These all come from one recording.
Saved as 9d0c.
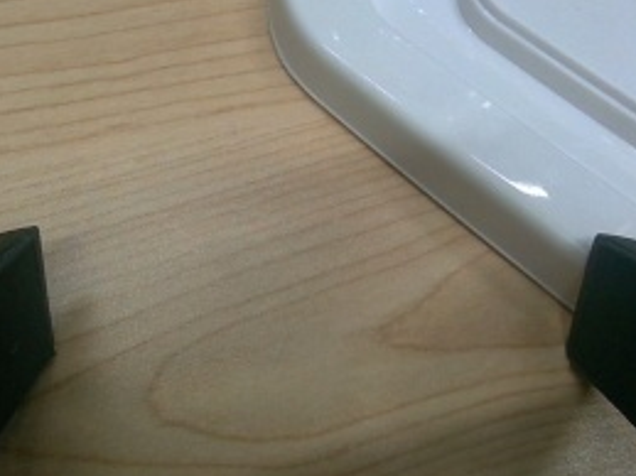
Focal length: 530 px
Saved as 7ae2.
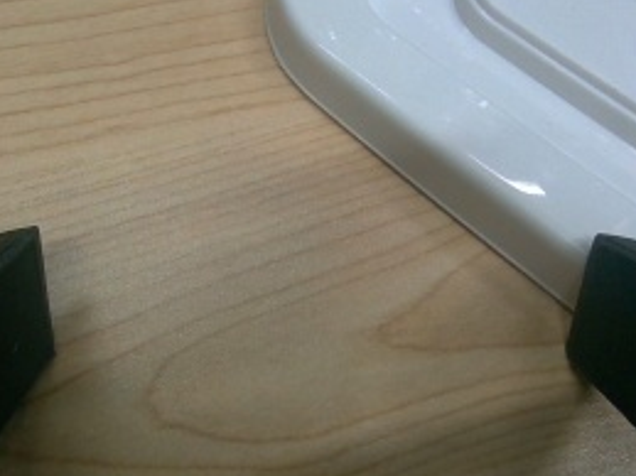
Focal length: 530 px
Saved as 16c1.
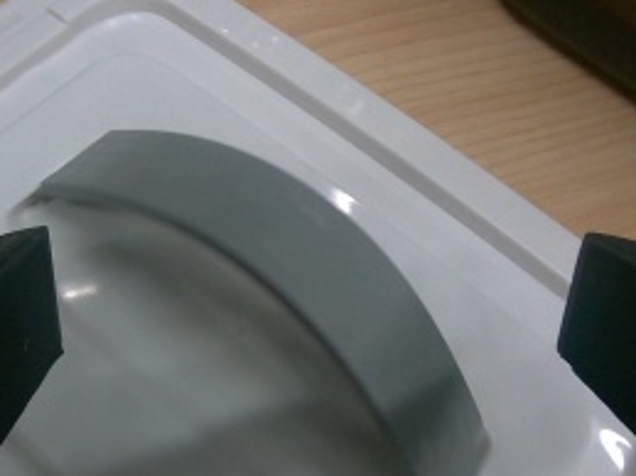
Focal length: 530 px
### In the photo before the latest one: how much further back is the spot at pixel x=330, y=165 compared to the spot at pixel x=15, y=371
1.6 inches

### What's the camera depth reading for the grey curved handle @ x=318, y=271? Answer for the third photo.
4.0 inches

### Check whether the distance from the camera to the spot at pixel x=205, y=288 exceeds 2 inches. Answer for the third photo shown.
yep

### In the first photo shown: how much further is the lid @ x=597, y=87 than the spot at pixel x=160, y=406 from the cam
1.2 inches

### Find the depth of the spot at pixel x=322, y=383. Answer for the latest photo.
5.3 inches

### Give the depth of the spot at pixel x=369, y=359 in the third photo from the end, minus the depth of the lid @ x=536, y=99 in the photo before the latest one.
-0.9 inches

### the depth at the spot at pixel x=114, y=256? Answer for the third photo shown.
5.3 inches

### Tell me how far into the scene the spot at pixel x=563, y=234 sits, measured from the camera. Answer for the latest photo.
6.7 inches

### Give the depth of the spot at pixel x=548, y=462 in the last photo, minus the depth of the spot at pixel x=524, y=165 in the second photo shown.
1.5 inches

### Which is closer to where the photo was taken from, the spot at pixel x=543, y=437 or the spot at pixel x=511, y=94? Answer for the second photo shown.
the spot at pixel x=543, y=437

